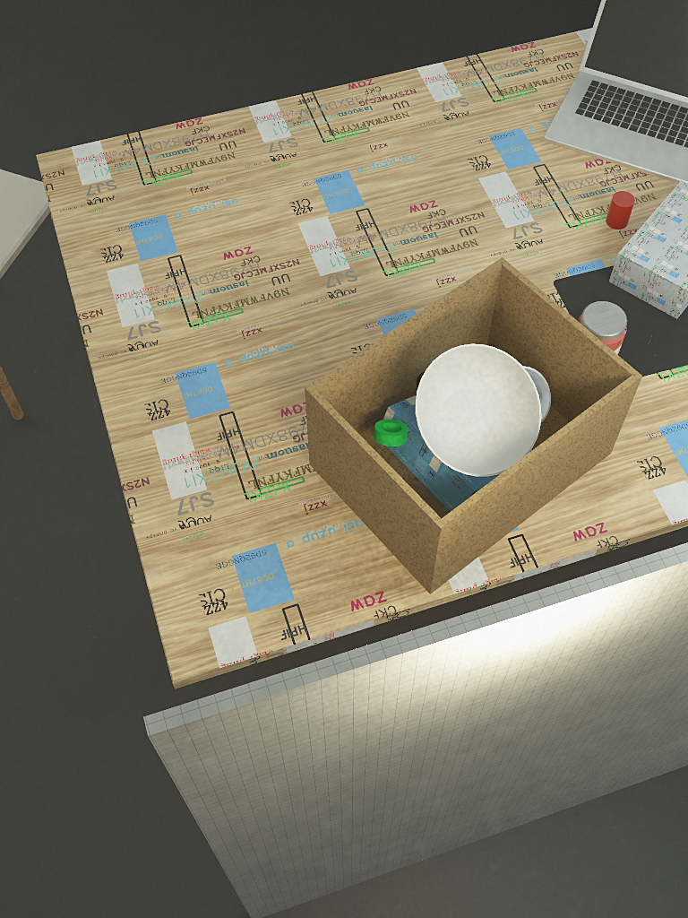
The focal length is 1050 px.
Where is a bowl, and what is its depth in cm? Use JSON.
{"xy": [477, 410], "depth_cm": 159.5}
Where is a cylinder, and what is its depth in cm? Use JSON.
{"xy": [620, 210], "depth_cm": 195.4}
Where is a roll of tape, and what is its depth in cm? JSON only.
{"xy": [391, 432], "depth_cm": 163.5}
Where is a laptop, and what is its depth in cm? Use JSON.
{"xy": [632, 90], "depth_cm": 218.1}
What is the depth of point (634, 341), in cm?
185.8
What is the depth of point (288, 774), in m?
1.31
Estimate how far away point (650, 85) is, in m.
2.17
